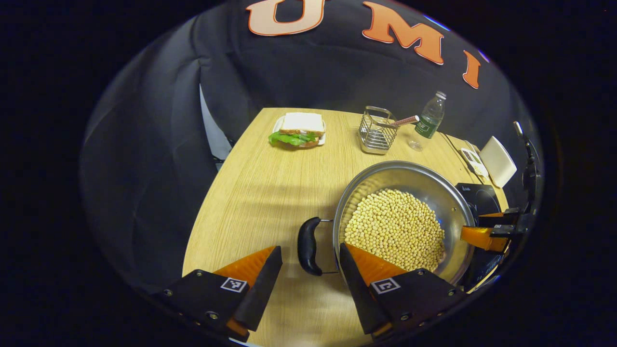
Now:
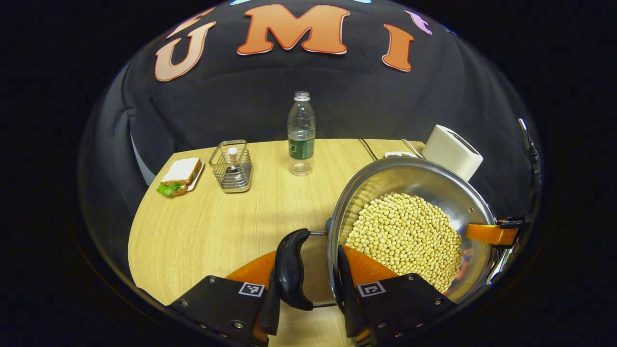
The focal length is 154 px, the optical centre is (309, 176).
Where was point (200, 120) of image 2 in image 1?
[303, 82]
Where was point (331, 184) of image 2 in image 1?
[439, 164]
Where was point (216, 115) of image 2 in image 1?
[324, 81]
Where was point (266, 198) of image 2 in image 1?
hidden
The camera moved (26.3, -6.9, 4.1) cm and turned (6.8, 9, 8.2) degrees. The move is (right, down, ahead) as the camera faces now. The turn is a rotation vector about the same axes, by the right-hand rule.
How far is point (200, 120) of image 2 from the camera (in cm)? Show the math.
In image 1: (303, 82)
Lens distortion: too large to triangulate
Depth: about 43.5 cm
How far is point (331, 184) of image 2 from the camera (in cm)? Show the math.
In image 1: (439, 164)
Lens distortion: too large to triangulate
Depth: about 34.5 cm
